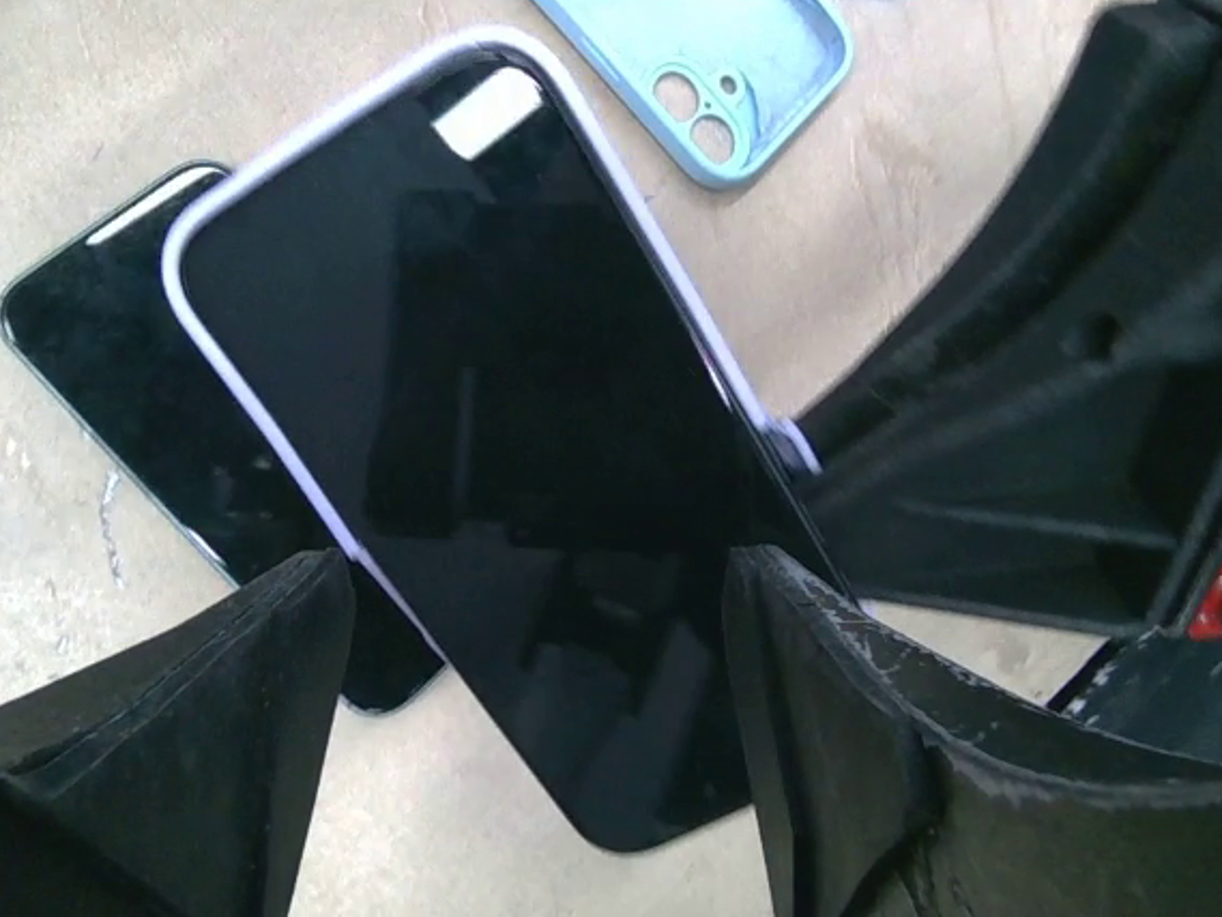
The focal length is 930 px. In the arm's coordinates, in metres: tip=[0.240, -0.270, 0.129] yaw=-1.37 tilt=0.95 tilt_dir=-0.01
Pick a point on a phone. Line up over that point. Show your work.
Phone: at (452, 327)
Going straight down, the gripper lands at: (517, 559)
Error right in the image ~ -0.014 m
Error up in the image ~ 0.040 m
Image right, in the arm's axes = (cos(yaw), sin(yaw)) = (cos(-1.37), sin(-1.37)) = (0.199, -0.980)
Image up, in the arm's axes = (-sin(yaw), cos(yaw)) = (0.980, 0.199)
Move = error right * image right + error up * image up = -0.014 * (0.199, -0.980) + 0.040 * (0.980, 0.199) = (0.036, 0.022) m
New position = tip + move = (0.240, -0.270) + (0.036, 0.022) = (0.276, -0.248) m
Distance to move = sqrt(0.036**2 + 0.022**2) = 0.042 m
Lined up to begin with (within 0.02 m)? 0.042 >= 0.02, so no
